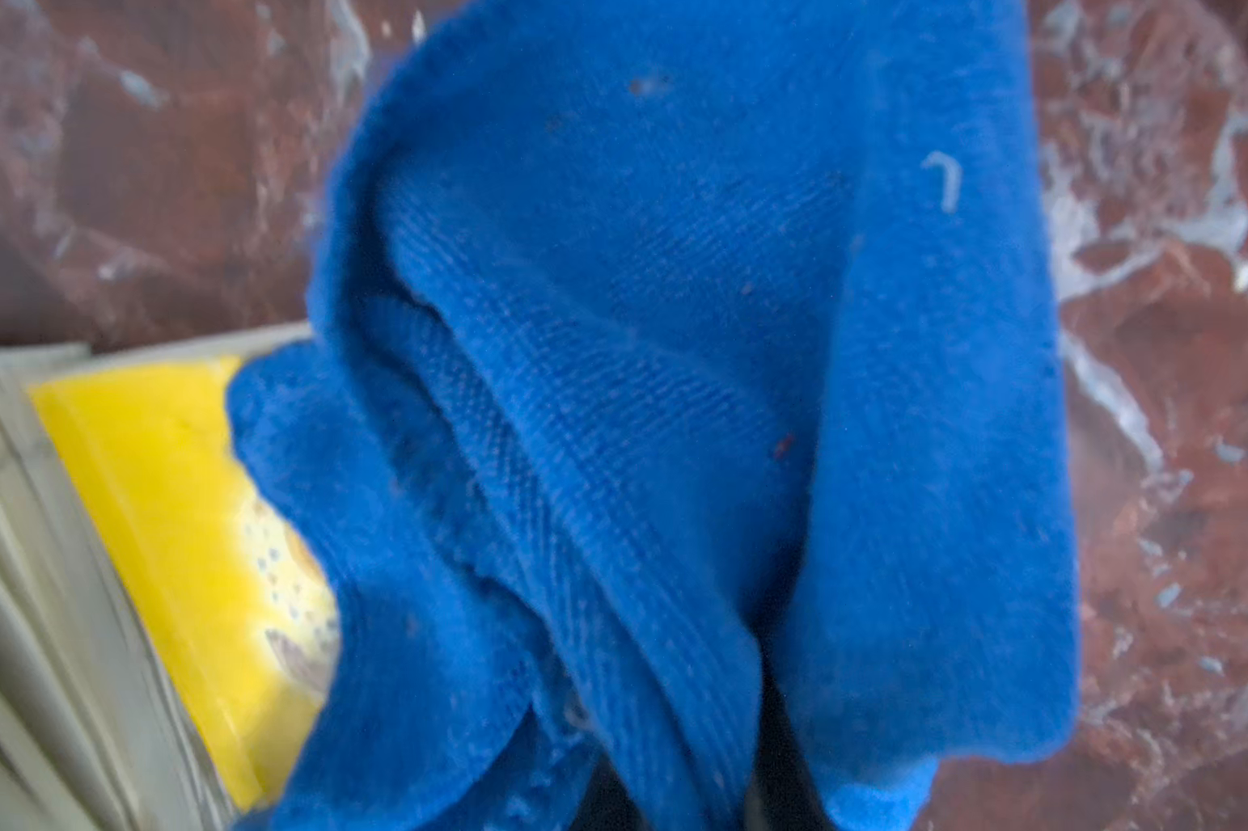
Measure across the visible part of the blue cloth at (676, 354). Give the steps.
True size ≈ 13.1 cm
Edges: (231, 388), (1054, 326)
Size in pixels = sqrt((1054 - 231)^2 + (388 - 326)^2) = 825 px
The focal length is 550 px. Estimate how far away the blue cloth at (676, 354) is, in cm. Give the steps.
Distance from the camera = focal length * true size / size in pixels = 550 * 13.1 / 825 = 8.7 cm
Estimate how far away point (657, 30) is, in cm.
7.7
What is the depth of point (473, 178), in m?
0.079
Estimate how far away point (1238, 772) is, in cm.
12.4
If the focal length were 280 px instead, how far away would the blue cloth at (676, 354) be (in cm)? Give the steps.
Distance from the camera = focal length * true size / size in pixels = 280 * 13.1 / 825 = 4.4 cm
